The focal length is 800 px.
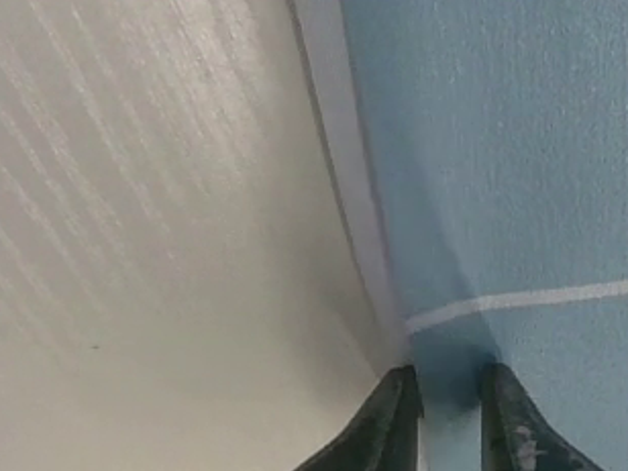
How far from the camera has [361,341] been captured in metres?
0.140

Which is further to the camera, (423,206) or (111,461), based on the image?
(111,461)

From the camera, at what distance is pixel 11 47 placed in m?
0.120

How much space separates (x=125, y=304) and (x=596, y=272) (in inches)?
3.12

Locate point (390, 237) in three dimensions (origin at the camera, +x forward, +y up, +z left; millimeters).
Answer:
(129, 0, -13)

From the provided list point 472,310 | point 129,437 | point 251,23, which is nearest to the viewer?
point 251,23

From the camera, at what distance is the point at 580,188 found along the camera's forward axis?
0.120m

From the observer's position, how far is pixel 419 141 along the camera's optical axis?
0.393 ft

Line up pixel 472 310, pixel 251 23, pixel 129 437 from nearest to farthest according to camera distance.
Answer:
pixel 251 23 < pixel 472 310 < pixel 129 437

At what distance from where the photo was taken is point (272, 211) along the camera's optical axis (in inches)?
5.06

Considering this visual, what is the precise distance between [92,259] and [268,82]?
0.141ft

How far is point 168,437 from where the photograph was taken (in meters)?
0.155

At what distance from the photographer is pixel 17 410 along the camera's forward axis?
0.155 metres

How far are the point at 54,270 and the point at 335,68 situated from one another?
58mm

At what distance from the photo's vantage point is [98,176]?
129 millimetres

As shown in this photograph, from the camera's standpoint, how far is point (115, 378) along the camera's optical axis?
5.87 inches

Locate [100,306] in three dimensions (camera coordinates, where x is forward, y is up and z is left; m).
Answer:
(0.141, -0.012, 0.035)

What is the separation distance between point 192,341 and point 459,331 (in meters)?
0.046

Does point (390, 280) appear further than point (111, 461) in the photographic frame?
No

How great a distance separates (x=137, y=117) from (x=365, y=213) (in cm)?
3.6

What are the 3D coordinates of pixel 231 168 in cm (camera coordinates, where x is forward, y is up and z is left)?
(12.5, 1.0, 1.2)

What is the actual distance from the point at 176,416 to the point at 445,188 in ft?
0.223

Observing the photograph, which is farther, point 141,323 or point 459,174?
point 141,323
